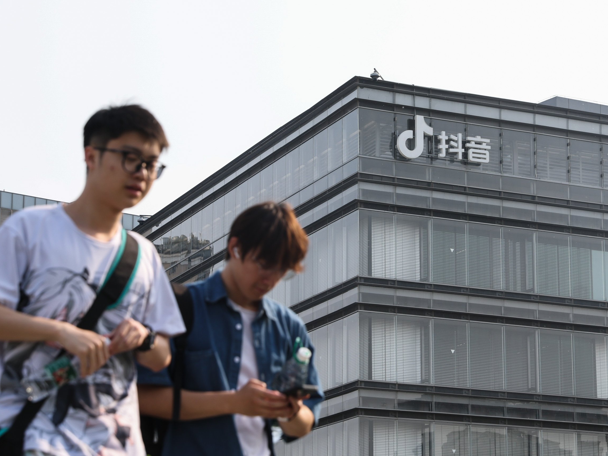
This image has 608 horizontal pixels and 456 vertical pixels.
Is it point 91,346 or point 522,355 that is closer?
point 91,346

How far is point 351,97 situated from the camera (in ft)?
112

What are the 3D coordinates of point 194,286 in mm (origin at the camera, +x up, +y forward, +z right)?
(-229, 4364, -430)

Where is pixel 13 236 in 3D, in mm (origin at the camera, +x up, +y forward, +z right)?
(-27, 3598, -944)

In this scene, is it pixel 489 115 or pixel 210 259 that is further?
pixel 210 259

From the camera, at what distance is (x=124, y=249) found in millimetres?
3797

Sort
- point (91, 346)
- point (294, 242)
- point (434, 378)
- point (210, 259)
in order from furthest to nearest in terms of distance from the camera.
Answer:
1. point (210, 259)
2. point (434, 378)
3. point (294, 242)
4. point (91, 346)

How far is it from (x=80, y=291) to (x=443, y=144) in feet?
103

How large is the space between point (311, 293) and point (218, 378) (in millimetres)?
31239

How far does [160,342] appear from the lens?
377 centimetres

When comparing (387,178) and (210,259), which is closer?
(387,178)

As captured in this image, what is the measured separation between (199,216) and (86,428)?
4049cm

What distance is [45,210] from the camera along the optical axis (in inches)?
148

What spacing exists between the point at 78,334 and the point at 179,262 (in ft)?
138

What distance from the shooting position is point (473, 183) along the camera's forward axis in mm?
34423

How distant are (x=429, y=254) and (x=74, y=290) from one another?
3033cm

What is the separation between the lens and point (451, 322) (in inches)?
1309

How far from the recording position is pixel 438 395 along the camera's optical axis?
32.3 meters

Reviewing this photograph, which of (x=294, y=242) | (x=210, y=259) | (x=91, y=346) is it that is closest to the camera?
(x=91, y=346)

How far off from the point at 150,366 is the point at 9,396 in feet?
1.69

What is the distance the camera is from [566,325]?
34454mm

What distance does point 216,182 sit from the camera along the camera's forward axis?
140ft

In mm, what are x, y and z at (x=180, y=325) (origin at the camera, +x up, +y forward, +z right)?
(-345, 3912, -434)
